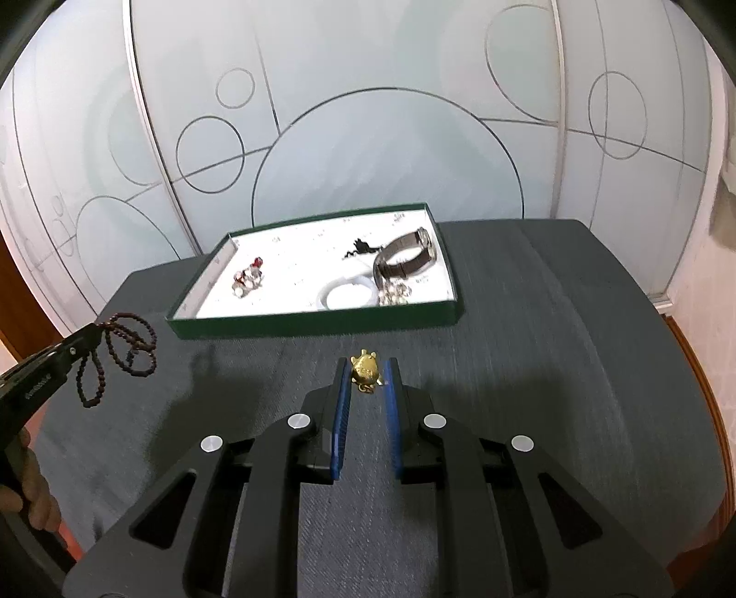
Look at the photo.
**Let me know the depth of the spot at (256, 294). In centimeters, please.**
35.0

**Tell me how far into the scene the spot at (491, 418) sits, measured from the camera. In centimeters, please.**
19.4

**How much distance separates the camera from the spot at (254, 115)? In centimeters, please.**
35.5

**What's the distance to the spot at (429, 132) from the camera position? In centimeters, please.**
37.4

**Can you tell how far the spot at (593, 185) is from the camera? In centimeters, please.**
41.0

